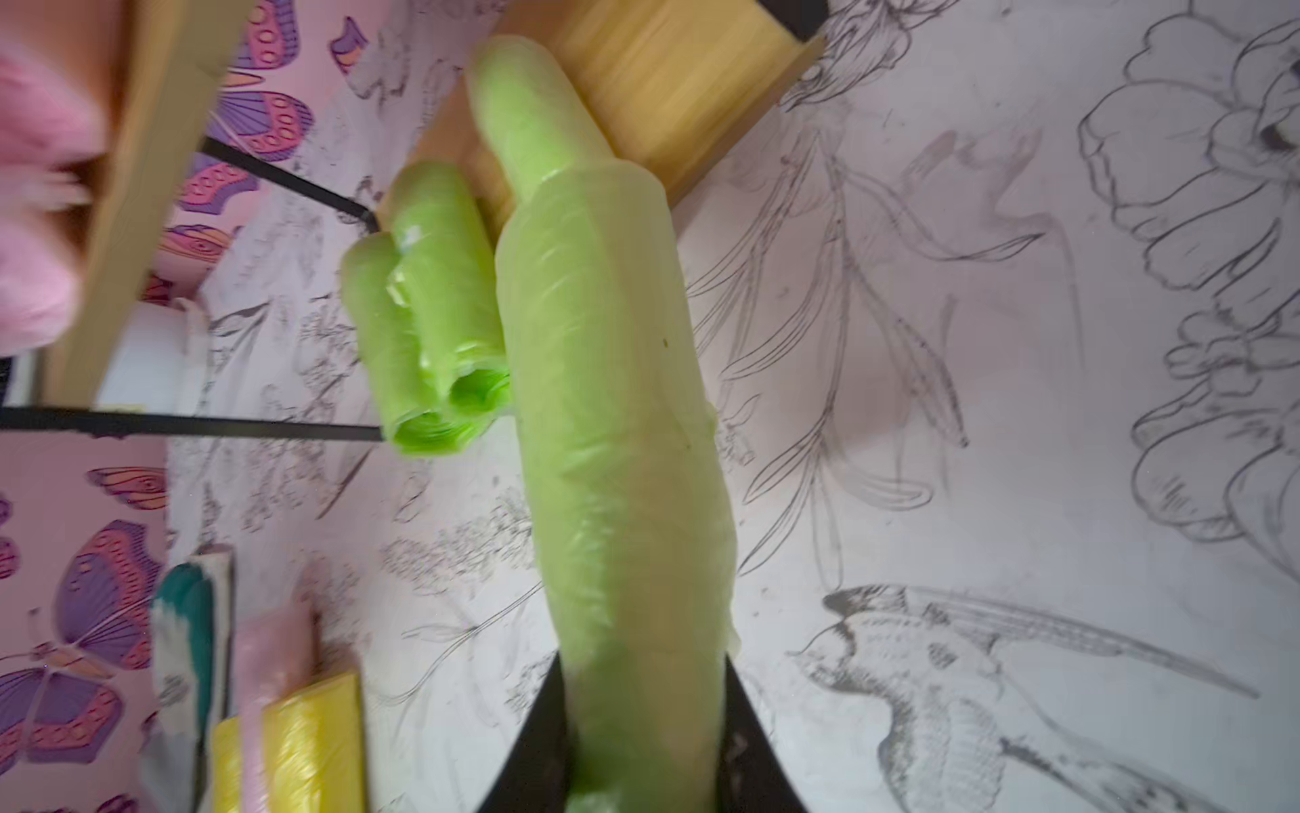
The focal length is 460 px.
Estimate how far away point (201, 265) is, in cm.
63.0
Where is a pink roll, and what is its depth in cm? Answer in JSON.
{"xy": [273, 662], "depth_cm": 34.8}
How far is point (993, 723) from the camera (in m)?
0.152
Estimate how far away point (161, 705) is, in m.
0.489
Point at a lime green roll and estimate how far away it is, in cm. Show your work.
Position in the image: (444, 278)
Edge pixels: (426, 162), (460, 417)
Size in the image = √((460 − 426)² + (417 − 162)²) = 257 px
True size ≈ 14.6 cm
Depth = focal length × true size ÷ size in the image = 460 × 14.6 ÷ 257 = 26.1 cm
